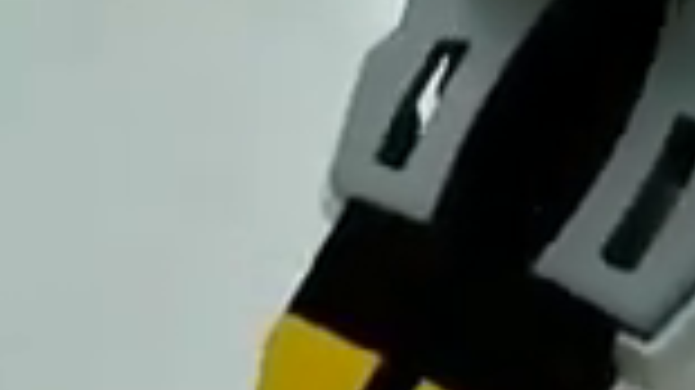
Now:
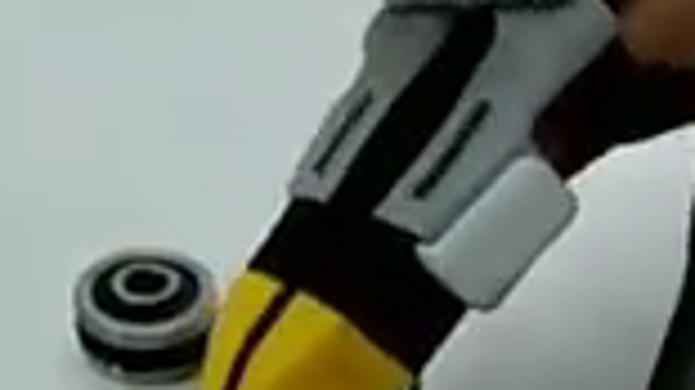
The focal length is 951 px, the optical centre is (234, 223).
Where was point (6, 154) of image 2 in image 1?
out of view
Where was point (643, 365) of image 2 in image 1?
out of view
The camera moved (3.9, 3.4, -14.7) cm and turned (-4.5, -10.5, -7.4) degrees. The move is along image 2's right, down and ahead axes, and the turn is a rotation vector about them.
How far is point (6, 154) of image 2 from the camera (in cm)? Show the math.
Match in image 1: out of view, so can't triangulate
Depth by eye ≈ 37.9 cm
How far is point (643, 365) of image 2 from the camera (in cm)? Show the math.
Match in image 1: out of view, so can't triangulate
Depth by eye ≈ 28.0 cm
